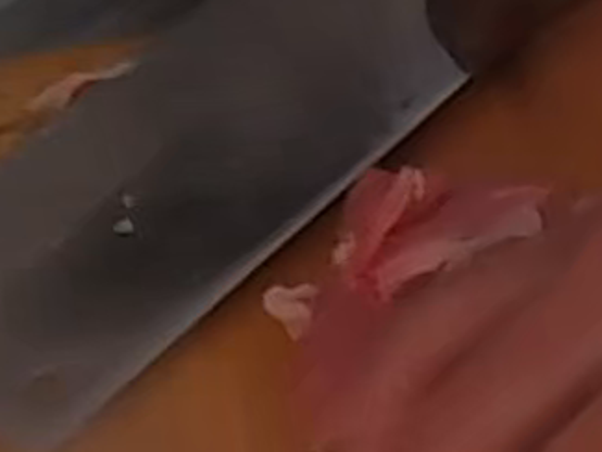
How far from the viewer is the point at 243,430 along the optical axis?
346 millimetres

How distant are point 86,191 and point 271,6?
92 mm

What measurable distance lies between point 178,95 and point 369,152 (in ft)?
0.212

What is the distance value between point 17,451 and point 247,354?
65mm

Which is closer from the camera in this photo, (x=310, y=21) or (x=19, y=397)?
(x=19, y=397)

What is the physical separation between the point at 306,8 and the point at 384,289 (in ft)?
0.461

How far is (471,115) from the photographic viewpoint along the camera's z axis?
0.391 meters

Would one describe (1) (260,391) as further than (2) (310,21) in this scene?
No

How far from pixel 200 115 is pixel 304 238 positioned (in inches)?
2.33

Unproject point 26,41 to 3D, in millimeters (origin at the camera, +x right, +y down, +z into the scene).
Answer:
(-98, -66, 462)

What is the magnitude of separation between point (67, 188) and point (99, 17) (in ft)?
0.352

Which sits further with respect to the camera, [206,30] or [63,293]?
[206,30]

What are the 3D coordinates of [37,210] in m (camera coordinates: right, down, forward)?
(-0.078, -0.005, 0.386)

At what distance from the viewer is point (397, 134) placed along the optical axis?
0.386 metres

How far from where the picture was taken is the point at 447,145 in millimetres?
386

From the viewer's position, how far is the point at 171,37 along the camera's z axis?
0.423 metres

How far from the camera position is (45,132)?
40.3cm

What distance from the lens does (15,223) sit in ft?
1.259

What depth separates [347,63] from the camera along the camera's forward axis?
0.402 meters

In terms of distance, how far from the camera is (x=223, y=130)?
1.300ft

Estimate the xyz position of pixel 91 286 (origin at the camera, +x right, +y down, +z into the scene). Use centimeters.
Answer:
(-6.0, 1.7, 37.3)
